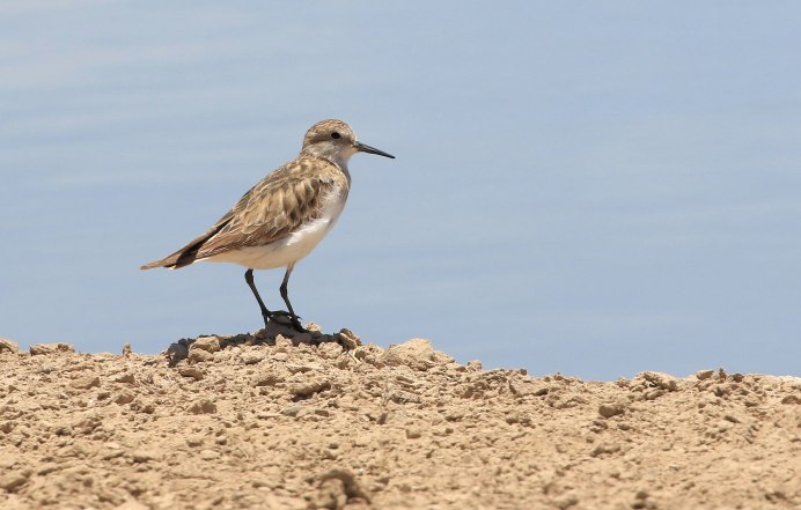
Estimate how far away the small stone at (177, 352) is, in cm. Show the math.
Edge pixels: (166, 360), (187, 346)
Physical size ≈ 26.6 cm
Size in pixels = √((187 − 166)² + (360 − 346)²) = 25 px
Focal length ≈ 1350 px
Depth = focal length × physical size ÷ size in pixels = 1350 × 26.6 ÷ 25 = 1436.4 cm
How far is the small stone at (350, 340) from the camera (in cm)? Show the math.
Edge pixels: (340, 329), (359, 346)
Physical size ≈ 27.7 cm
Size in pixels = √((359 − 340)² + (346 − 329)²) = 25 px
Depth = focal length × physical size ÷ size in pixels = 1350 × 27.7 ÷ 25 = 1495.8 cm
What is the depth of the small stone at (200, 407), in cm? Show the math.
Edge pixels: (187, 408), (216, 406)
Physical size ≈ 26.2 cm
Size in pixels = √((216 − 187)² + (408 − 406)²) = 29 px
Depth = focal length × physical size ÷ size in pixels = 1350 × 26.2 ÷ 29 = 1219.7 cm
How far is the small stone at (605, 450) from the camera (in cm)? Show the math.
Edge pixels: (591, 452), (621, 446)
Physical size ≈ 24.7 cm
Size in pixels = √((621 − 591)² + (452 − 446)²) = 31 px
Depth = focal length × physical size ÷ size in pixels = 1350 × 24.7 ÷ 31 = 1075.6 cm
